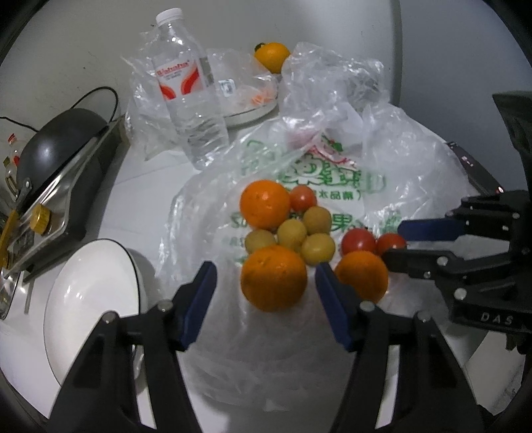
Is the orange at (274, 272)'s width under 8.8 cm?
Yes.
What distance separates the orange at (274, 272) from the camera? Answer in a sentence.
The estimated depth of the orange at (274, 272) from the camera is 11.6 cm.
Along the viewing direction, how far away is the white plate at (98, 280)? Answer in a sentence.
The z-distance from the camera to the white plate at (98, 280) is 16.1 cm.
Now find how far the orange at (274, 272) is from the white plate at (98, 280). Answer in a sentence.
A straight line from the white plate at (98, 280) to the orange at (274, 272) would be 19.8 cm long.
